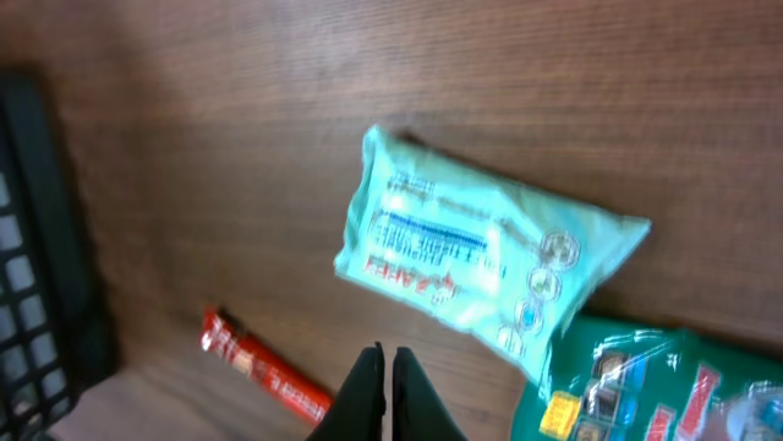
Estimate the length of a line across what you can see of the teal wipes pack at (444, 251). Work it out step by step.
Physical span ≈ 11.2 cm
Endpoints: (348, 218), (585, 300)
Span in the image = √((585 - 348)² + (300 - 218)²) = 251 px
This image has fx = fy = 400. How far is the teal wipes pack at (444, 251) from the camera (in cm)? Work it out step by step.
Depth = focal length · physical span / span in the image = 400 · 11.2 / 251 = 17.8 cm
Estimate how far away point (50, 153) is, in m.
0.363
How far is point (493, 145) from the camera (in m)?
0.180
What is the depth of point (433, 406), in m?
0.064
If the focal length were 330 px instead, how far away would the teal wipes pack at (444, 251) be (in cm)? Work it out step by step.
Depth = focal length · physical span / span in the image = 330 · 11.2 / 251 = 14.7 cm
